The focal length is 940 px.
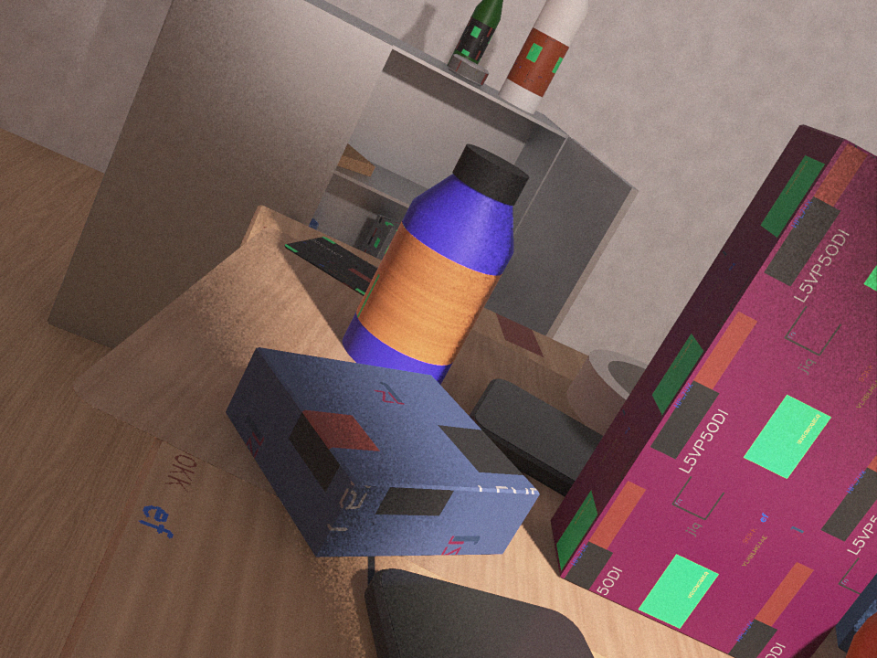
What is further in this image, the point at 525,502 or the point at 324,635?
the point at 525,502

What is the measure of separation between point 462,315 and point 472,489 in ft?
0.399

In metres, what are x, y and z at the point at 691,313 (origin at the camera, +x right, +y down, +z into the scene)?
(0.086, -0.005, 0.321)

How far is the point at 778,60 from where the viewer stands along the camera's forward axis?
9.974ft

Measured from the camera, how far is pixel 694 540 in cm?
31.7

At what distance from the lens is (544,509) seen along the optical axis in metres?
0.366

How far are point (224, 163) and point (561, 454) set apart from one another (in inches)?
62.75

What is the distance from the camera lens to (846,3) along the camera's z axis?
2.991 meters

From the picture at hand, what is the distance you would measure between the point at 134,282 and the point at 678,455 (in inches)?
70.59

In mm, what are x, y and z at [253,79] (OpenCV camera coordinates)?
(-359, -482, 1816)

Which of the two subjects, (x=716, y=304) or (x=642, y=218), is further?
(x=642, y=218)

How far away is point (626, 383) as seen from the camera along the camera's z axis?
1.754 feet

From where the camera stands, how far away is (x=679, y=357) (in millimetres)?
312

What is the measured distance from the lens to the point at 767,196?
30.5 cm

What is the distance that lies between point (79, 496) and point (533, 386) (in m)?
1.240

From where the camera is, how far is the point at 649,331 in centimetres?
337.1

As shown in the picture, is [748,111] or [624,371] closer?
[624,371]
